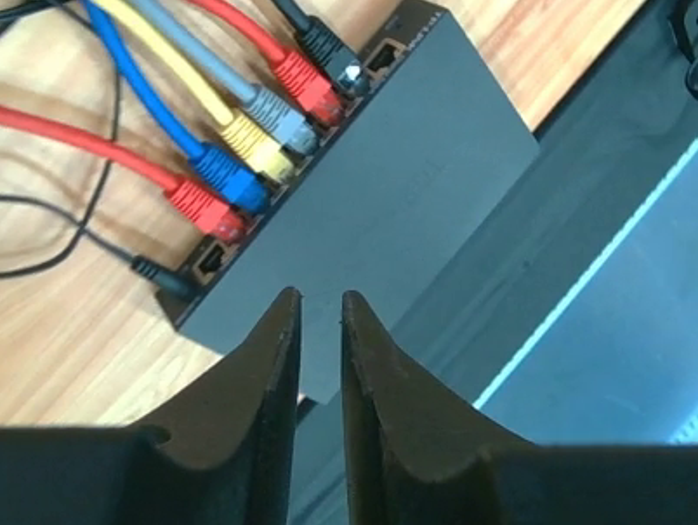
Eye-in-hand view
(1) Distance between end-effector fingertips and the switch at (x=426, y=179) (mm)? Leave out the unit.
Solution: 150
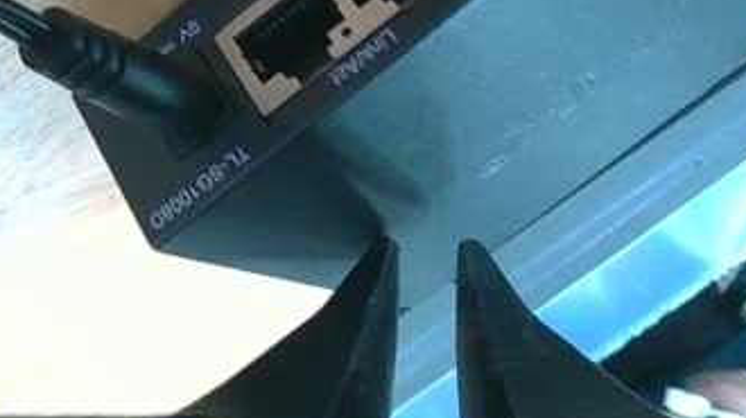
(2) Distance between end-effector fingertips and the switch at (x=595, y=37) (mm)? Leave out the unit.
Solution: 47
